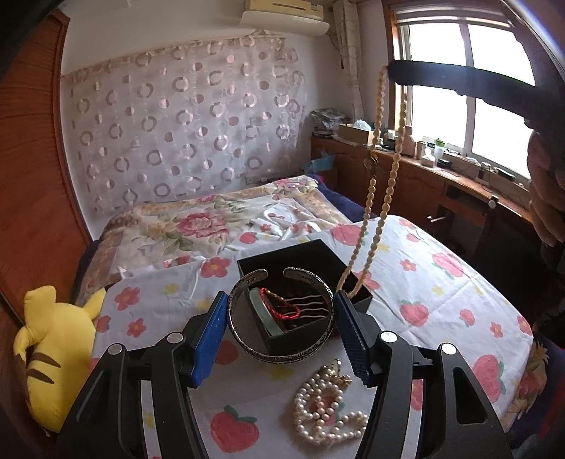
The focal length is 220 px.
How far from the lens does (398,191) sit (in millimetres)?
1392

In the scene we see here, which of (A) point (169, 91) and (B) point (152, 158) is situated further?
(B) point (152, 158)

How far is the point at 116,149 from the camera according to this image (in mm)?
1380

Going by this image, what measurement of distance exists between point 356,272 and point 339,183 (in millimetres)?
1783

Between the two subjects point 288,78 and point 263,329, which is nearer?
point 263,329

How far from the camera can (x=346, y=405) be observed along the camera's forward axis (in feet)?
0.558

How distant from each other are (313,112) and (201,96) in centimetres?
116.2

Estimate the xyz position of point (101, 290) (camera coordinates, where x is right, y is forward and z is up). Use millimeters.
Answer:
(-562, 487, -156)

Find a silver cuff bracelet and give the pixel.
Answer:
[282,345]

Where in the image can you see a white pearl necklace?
(326,409)

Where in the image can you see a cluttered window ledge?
[458, 166]

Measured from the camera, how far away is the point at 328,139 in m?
1.956

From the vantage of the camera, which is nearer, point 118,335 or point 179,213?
point 118,335

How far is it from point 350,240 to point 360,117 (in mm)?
1977

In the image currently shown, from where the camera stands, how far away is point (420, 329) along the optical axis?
0.236 metres

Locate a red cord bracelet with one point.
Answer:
[282, 307]

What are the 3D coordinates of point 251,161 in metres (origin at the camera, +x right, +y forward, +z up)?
(-0.305, 2.037, 0.774)

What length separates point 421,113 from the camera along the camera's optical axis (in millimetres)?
1412

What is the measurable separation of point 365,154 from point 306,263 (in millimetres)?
1590

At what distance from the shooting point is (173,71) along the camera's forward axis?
1264 mm

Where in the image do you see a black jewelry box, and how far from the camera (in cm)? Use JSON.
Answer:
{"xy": [353, 283], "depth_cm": 25.9}

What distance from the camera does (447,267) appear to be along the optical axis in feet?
1.092

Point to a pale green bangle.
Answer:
[263,310]
